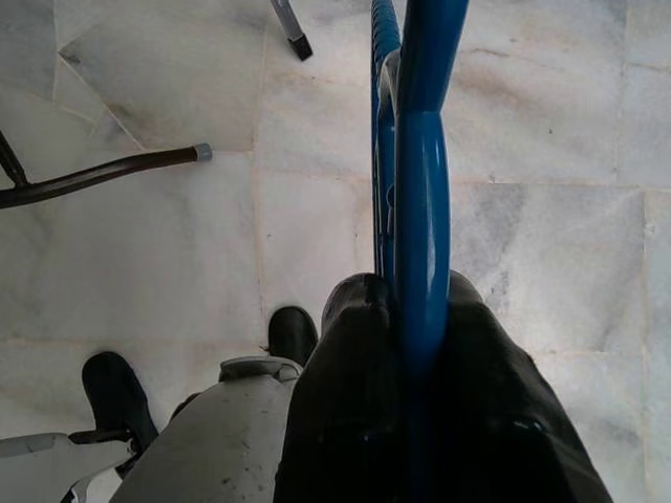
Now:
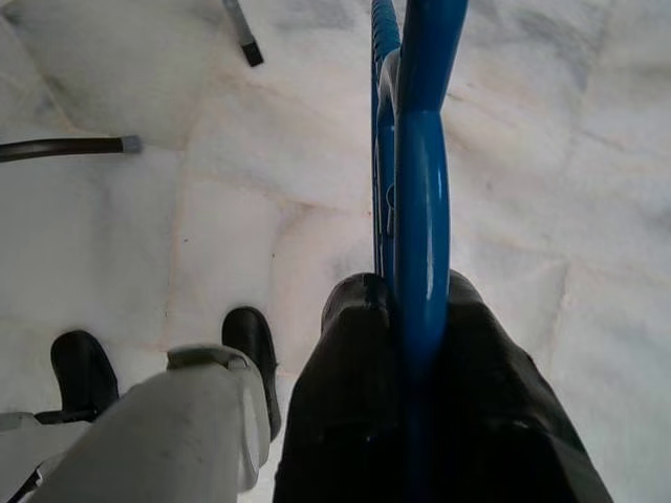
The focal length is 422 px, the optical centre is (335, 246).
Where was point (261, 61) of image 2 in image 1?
[310, 54]
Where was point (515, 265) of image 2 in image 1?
[591, 204]
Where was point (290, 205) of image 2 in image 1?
[363, 184]
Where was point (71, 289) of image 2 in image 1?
[166, 303]
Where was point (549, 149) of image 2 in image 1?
[601, 86]
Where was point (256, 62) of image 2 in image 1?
[306, 55]
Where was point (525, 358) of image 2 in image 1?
on the gripper
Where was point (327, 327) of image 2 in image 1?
on the gripper
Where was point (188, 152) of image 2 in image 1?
[256, 151]
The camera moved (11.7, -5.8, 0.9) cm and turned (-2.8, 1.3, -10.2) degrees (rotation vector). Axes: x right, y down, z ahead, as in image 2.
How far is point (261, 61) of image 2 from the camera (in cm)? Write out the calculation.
Same point in image 1: (310, 54)
Lens distortion: small
Corrected for the turn = (310, 54) rotated by (2.8, -1.3, 10.2) degrees = (337, 26)
Shift in x = 337 - 261 = 76 px
Pixels from centre = 337 - 335 = 2 px
Depth = (focal length × move right - pixels from centre × move ahead) / shift = (422 × 11.7 - 2 × 0.9) / 76 = (4937.4 - 1.8) / 76 = 4935.6 / 76 = 64.9 cm
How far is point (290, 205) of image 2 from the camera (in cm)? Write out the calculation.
Same point in image 1: (363, 184)
Lens distortion: small
Corrected for the turn = (363, 184) rotated by (2.8, -1.3, 10.2) degrees = (366, 168)
Shift in x = 366 - 290 = 76 px
Pixels from centre = 366 - 335 = 31 px
Depth = (focal length × move right - pixels from centre × move ahead) / shift = (422 × 11.7 - 31 × 0.9) / 76 = (4937.4 - 27.9) / 76 = 4909.5 / 76 = 64.6 cm
